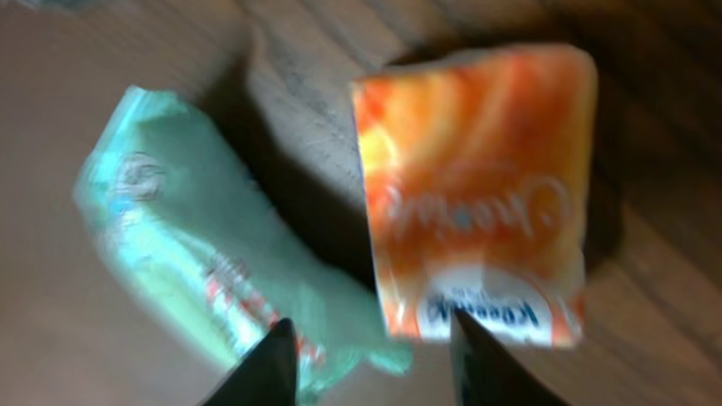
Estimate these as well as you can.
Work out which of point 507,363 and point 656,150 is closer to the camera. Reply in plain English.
Of point 507,363 and point 656,150, nearest the camera position is point 507,363.

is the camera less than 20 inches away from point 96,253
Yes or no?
yes

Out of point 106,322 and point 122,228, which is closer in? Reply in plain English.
In the comparison between point 106,322 and point 122,228, the closer to the camera is point 122,228.

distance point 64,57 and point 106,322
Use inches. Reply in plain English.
Point 106,322 lies at a distance from point 64,57 of about 4.8 inches.

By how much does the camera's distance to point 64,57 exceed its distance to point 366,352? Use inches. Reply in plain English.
Subtracting the depth of point 366,352 from that of point 64,57 gives 0.8 inches.

